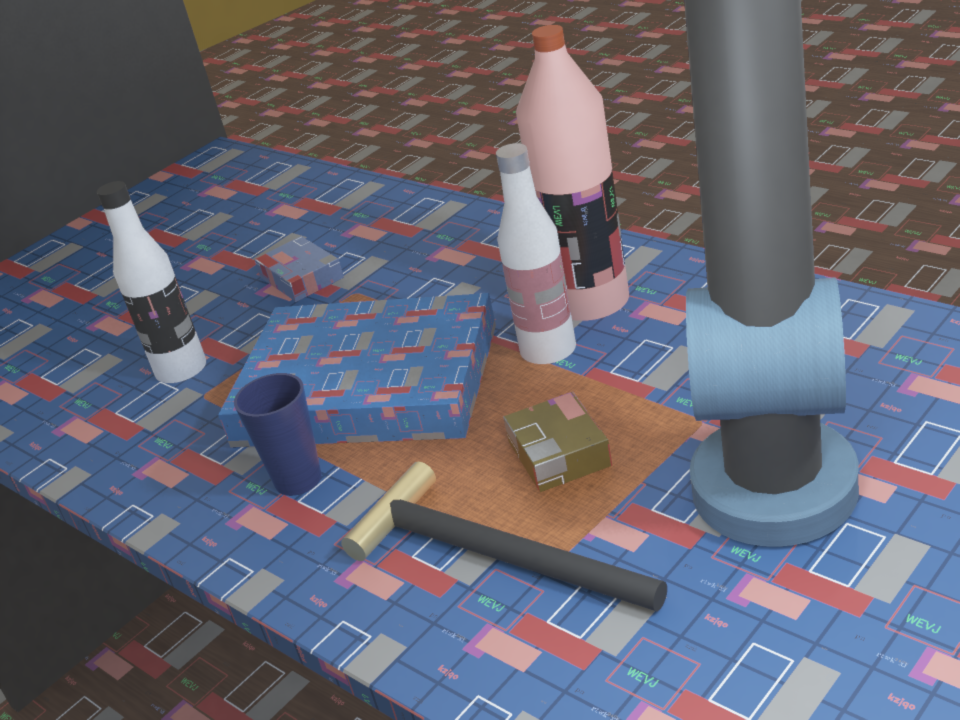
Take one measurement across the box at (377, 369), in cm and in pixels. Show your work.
Real span ≈ 25.7 cm
Opposite edges: (239, 375), (484, 365)
Span in the image = √((484 - 239)² + (375 - 365)²) = 245 px
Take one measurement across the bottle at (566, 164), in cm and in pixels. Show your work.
Real span ≈ 31.6 cm
Opposite edges: (547, 25), (589, 319)
Span in the image = √((589 - 547)² + (319 - 25)²) = 297 px
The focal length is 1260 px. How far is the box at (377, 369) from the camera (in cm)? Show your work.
Depth = focal length × real span / span in the image = 1260 × 25.7 / 245 = 132.2 cm
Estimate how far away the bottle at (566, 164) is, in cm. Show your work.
Depth = focal length × real span / span in the image = 1260 × 31.6 / 297 = 134.1 cm
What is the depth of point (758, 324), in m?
0.956
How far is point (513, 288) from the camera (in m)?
1.269
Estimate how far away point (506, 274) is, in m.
1.268
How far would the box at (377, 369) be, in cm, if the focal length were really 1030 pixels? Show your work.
Depth = focal length × real span / span in the image = 1030 × 25.7 / 245 = 108.0 cm
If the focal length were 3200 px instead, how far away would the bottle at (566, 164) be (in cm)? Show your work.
Depth = focal length × real span / span in the image = 3200 × 31.6 / 297 = 340.5 cm
